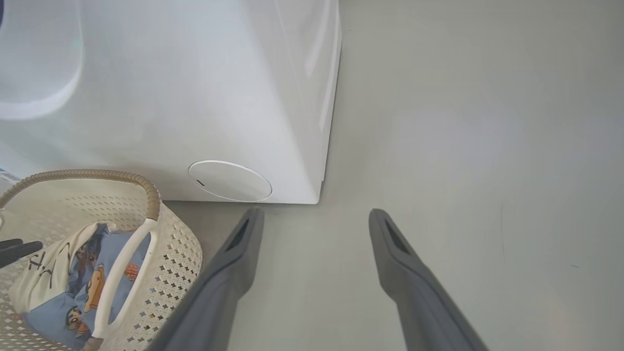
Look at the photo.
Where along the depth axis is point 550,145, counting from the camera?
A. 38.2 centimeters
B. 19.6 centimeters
A
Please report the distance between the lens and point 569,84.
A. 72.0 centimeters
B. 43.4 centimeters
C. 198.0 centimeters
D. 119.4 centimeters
B
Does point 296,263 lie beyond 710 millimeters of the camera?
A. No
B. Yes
A
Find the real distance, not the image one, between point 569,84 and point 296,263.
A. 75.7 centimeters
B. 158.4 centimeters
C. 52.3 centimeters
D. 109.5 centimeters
C
